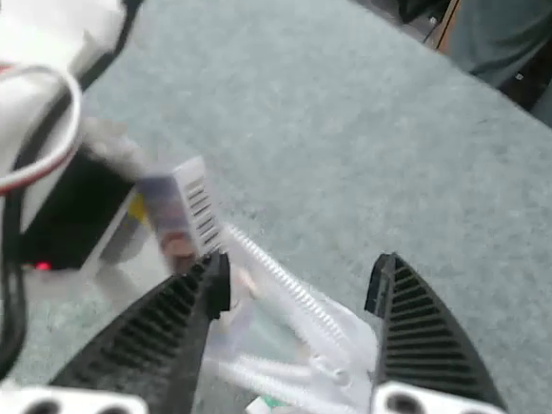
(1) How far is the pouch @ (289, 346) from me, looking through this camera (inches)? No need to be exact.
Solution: Estimated at 6in.
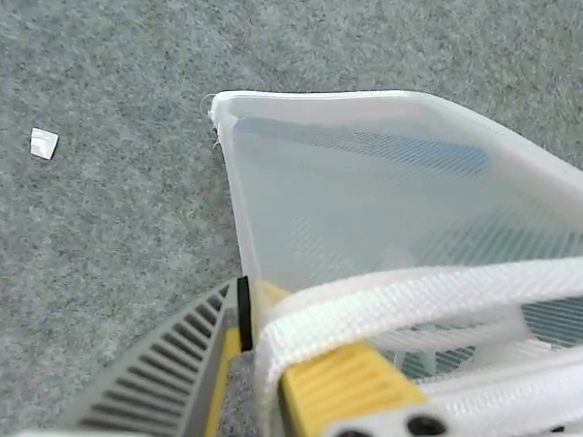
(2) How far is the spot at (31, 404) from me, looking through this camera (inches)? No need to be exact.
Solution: Estimated at 10in.
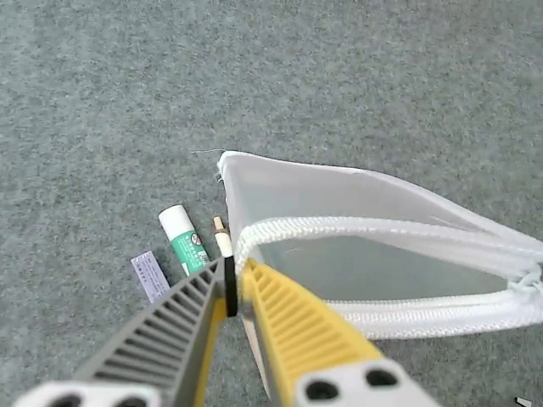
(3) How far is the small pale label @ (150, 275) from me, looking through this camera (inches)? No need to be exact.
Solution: Estimated at 10in.
